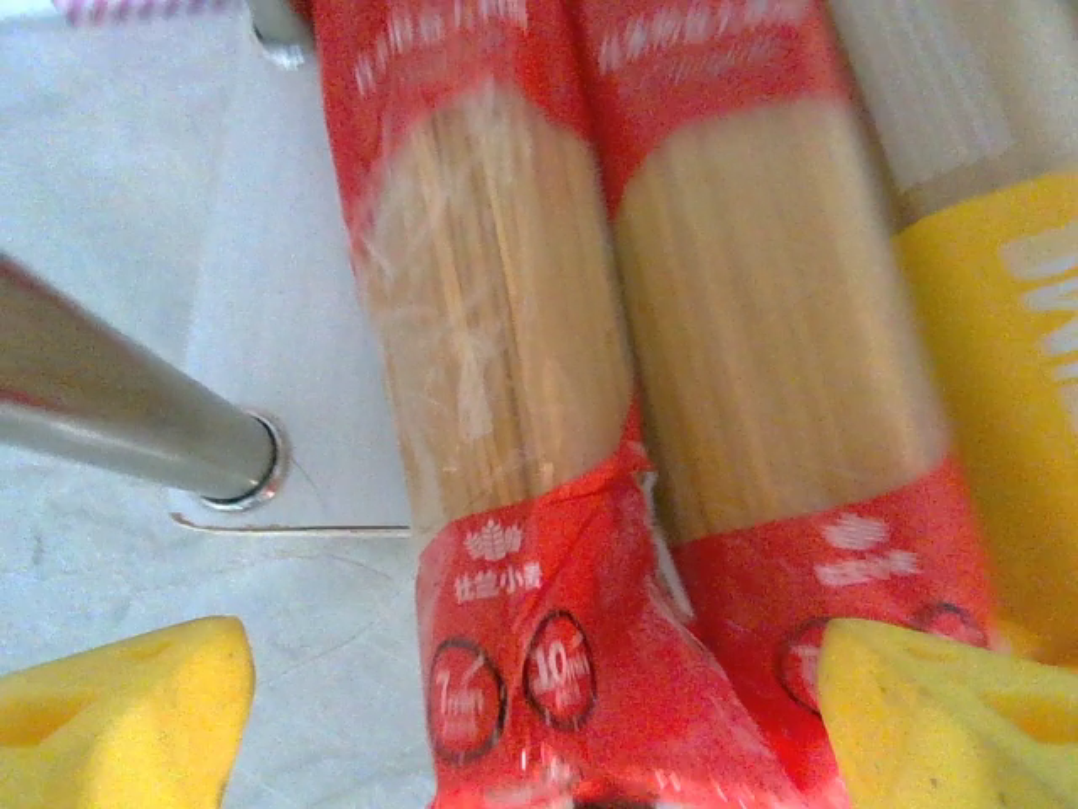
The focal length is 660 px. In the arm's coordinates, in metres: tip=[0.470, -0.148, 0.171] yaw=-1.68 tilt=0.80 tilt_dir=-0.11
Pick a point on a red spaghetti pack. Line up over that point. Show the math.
Red spaghetti pack: at (570, 690)
Where the gripper would land: (533, 654)
Offset right in the picture ≈ 0.007 m
Offset up in the picture ≈ -0.006 m
Picture right, in the arm's axes = (cos(yaw), sin(yaw)) = (cos(-1.68), sin(-1.68)) = (-0.109, -0.994)
Picture up, in the arm's axes = (-sin(yaw), cos(yaw)) = (0.994, -0.109)
Move = offset right × picture right + offset up × picture up = 0.007 × (-0.109, -0.994) + (-0.006) × (0.994, -0.109) = (-0.007, -0.006) m
Goal = tip + move = (0.470, -0.148) + (-0.007, -0.006) = (0.463, -0.154) m
Length of the move = √((-0.007)² + (-0.006)²) = 0.009 m
Already lined up (within 0.02 m)? 0.009 < 0.02, so yes
